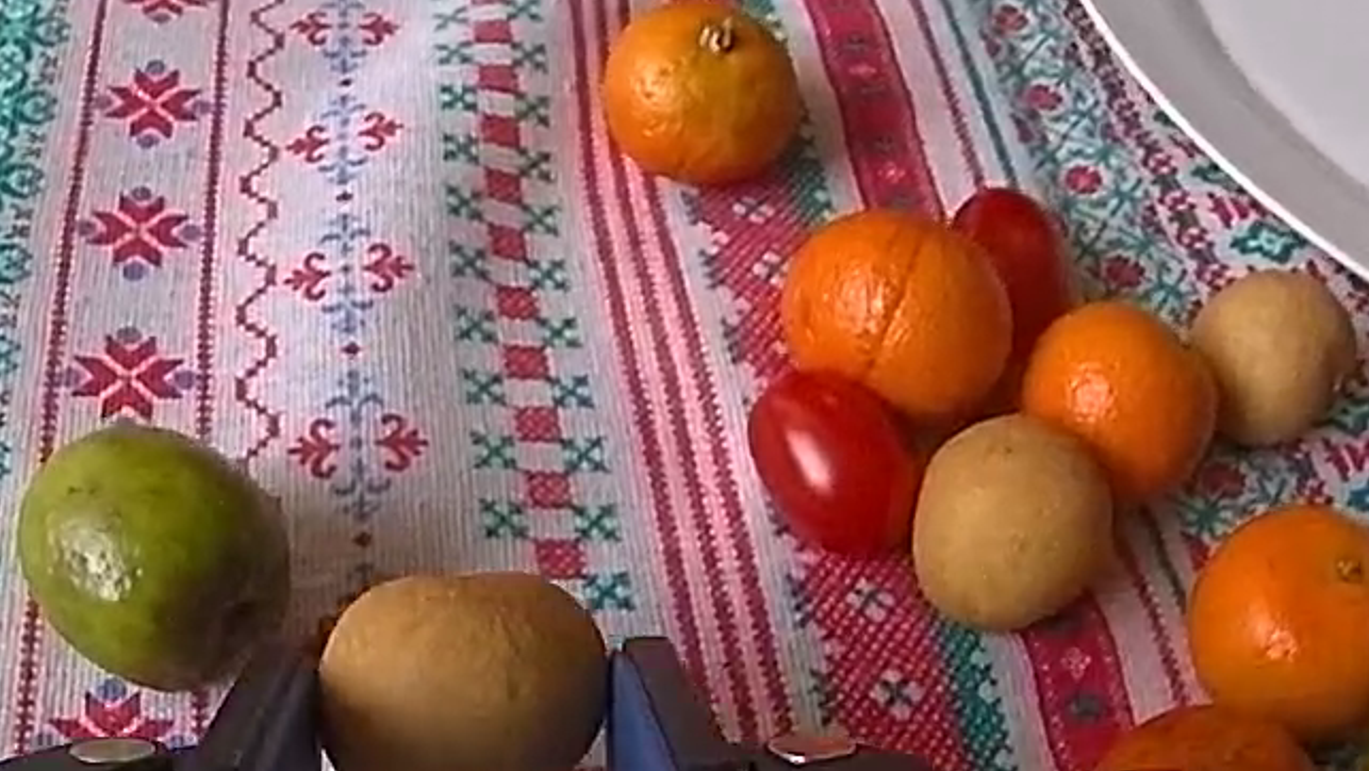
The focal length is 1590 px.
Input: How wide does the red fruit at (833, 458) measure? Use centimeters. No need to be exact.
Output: 2 cm
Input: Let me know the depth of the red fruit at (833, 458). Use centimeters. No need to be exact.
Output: 21 cm
